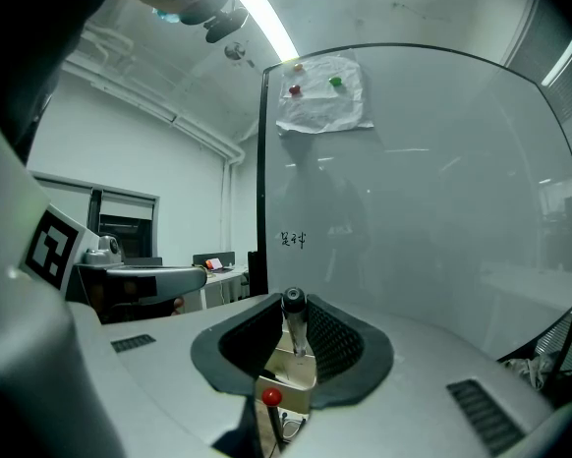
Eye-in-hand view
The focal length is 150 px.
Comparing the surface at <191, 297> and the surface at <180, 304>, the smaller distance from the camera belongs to the surface at <180, 304>.
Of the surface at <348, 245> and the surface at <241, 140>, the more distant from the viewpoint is the surface at <241, 140>.
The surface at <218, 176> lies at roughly 8.3 feet from the camera.
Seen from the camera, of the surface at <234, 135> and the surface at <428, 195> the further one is the surface at <234, 135>.
